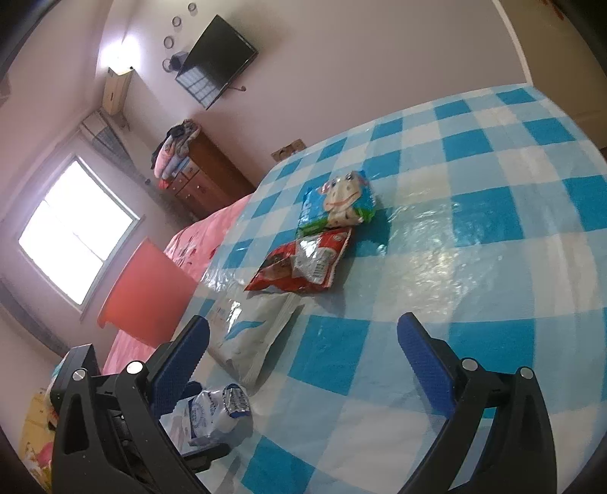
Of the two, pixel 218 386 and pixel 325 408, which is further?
pixel 218 386

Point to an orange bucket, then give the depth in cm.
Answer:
(147,296), 34.1 cm

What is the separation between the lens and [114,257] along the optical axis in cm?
205.8

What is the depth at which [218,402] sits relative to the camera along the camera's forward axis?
161 mm

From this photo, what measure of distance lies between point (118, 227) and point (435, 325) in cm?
317.1

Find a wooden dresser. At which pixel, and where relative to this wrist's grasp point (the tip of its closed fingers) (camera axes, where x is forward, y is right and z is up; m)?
[204,178], offset (1.809, -0.926, 0.705)

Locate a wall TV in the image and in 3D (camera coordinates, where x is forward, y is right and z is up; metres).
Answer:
(216, 60), at (1.085, -0.590, 1.271)

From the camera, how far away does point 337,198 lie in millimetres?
221

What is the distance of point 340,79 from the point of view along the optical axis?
1083mm

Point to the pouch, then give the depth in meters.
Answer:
[216, 415], 0.152 meters

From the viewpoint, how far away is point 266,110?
4.803 ft

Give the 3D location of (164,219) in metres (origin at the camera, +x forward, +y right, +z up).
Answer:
(2.541, -1.777, 0.409)

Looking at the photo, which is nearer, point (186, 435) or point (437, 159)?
point (186, 435)

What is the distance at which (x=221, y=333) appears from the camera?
0.709ft

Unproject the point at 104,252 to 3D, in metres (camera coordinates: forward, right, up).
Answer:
(2.035, -2.410, -0.015)

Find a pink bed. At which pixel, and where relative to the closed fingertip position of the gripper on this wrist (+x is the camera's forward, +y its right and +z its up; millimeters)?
(200,243), offset (811, -452, 70)

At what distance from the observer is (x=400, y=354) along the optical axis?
4.98 inches

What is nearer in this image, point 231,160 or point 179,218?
point 231,160

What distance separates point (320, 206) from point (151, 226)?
9.559 ft

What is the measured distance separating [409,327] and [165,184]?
276.5cm

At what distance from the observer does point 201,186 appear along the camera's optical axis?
81.14 inches

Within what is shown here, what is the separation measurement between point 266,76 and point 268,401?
1664 mm
